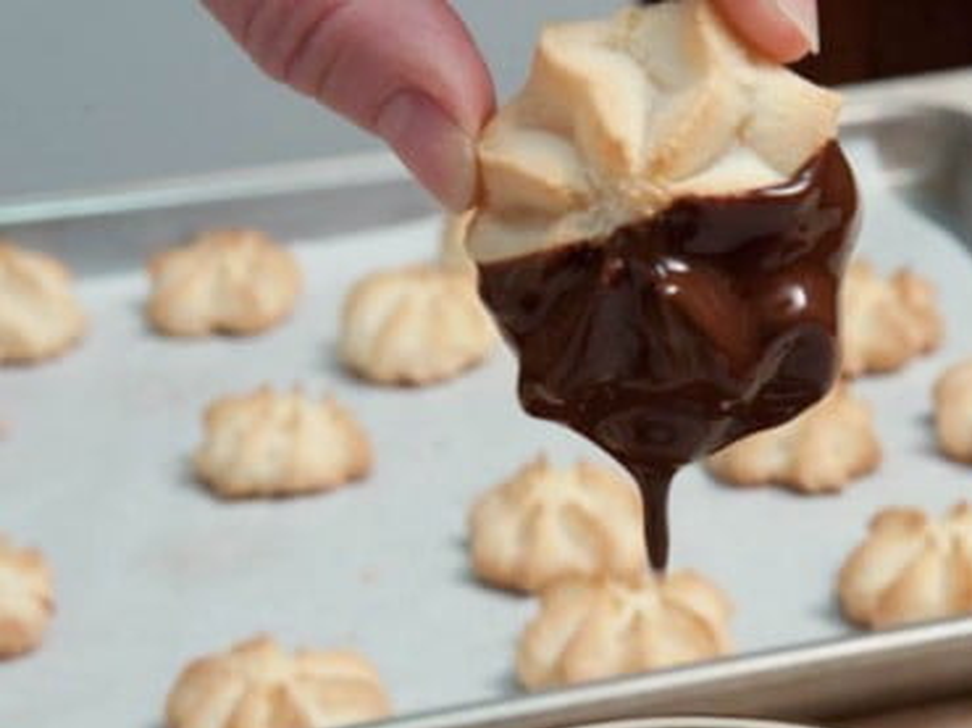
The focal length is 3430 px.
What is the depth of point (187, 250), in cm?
87.7
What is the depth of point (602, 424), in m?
0.511
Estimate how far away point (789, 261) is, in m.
0.502
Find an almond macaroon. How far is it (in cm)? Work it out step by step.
Pixel: (269, 695)
Endpoints: (166, 708), (382, 682)
Apparent size = sqrt((382 - 166)^2 + (708 - 682)^2) = 218 px
Physical size ≈ 4.3 cm
Distance = focal length * physical size / apparent size = 3430 * 4.3 / 218 = 67.7 cm
